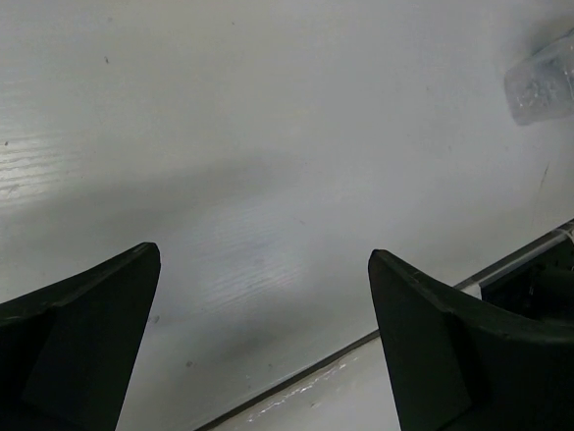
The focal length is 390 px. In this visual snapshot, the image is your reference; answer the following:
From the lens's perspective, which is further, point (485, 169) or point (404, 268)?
point (485, 169)

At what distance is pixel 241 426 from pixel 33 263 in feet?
0.560

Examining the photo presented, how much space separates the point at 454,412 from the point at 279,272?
0.206 metres

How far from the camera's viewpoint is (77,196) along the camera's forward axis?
20.9 cm

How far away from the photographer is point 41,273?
20.2cm

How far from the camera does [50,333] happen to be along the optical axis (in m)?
0.080

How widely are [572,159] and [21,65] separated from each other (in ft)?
1.984

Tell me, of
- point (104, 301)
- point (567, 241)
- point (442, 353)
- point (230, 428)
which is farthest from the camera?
point (567, 241)

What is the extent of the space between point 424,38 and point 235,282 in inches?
10.96

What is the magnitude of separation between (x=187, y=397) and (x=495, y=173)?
0.375 meters

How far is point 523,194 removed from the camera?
0.451 metres

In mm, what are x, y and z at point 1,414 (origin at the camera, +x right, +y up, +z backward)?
(-52, -36, -68)

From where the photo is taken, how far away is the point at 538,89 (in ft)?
1.492

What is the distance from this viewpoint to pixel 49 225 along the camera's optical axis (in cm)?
20.3

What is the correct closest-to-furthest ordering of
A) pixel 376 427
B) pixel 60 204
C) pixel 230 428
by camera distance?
pixel 60 204, pixel 230 428, pixel 376 427

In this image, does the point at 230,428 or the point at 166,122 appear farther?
the point at 230,428

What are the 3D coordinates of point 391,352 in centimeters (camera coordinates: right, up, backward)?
(3.3, -4.3, -12.1)

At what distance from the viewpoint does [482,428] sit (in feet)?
0.236

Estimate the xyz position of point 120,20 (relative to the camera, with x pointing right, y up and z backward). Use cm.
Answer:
(-9.7, 11.3, -21.8)

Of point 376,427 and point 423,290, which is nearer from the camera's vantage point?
point 423,290

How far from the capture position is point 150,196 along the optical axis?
0.230 m

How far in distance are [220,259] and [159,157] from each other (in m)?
0.076

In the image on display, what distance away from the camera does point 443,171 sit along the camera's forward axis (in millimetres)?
374
